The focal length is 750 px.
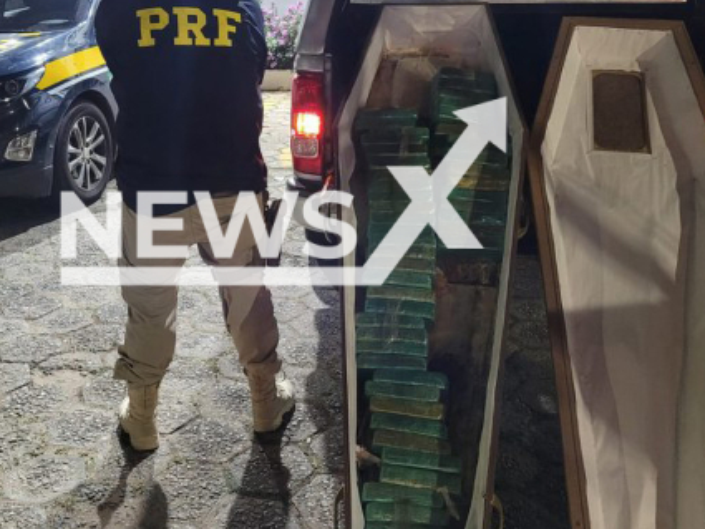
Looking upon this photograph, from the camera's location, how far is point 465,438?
2.35m

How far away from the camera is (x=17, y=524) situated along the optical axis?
2370 millimetres

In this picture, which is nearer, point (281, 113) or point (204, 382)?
point (204, 382)

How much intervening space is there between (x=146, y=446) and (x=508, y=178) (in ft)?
5.21

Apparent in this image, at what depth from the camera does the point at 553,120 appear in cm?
228

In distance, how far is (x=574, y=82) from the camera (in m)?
2.37

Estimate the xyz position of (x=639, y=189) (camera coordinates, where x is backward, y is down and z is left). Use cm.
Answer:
(-231, -23, -85)

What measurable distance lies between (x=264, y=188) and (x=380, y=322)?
2.16 feet

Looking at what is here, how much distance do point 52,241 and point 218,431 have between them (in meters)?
2.37

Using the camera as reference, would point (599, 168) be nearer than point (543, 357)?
Yes

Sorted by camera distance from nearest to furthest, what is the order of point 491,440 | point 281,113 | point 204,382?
point 491,440, point 204,382, point 281,113

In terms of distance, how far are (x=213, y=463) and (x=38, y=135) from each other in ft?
9.39

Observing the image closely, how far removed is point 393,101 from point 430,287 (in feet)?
3.21

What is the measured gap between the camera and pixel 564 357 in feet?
6.92

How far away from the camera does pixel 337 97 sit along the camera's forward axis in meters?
3.05

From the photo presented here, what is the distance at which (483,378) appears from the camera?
7.90ft

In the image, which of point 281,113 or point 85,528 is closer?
point 85,528

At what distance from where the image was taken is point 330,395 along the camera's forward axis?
10.4 feet

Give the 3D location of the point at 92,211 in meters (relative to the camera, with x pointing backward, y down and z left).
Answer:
(-5.22, -0.38, 1.86)

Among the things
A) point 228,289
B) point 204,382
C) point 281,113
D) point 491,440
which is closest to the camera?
point 491,440

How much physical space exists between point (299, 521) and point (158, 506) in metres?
0.47

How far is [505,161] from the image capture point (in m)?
2.46

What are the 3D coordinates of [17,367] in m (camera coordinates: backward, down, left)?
(-3.24, 0.46, 1.48)
